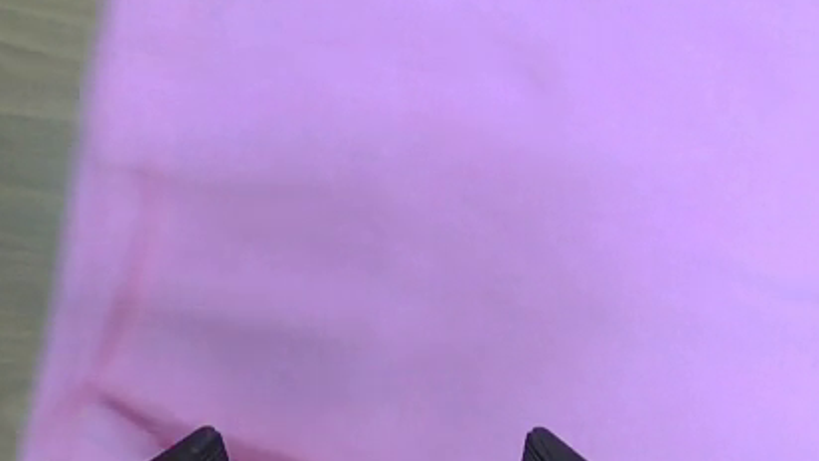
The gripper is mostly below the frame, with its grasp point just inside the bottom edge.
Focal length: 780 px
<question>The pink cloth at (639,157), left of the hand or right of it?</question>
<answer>Hmm, right.</answer>
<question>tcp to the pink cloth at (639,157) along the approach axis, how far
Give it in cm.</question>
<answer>Still 10.2 cm.</answer>
